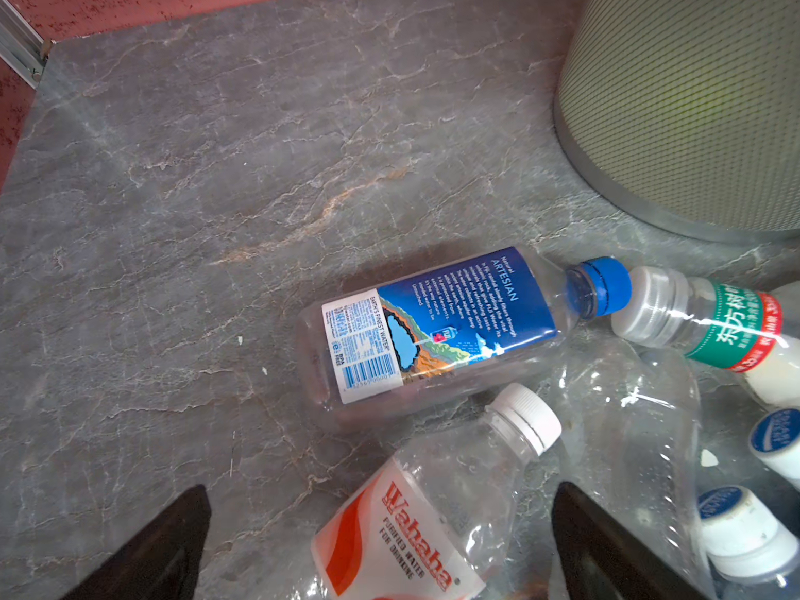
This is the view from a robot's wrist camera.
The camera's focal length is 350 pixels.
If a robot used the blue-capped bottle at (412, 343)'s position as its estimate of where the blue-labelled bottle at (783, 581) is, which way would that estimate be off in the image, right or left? Left.
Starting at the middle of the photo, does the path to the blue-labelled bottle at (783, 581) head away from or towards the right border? Towards.
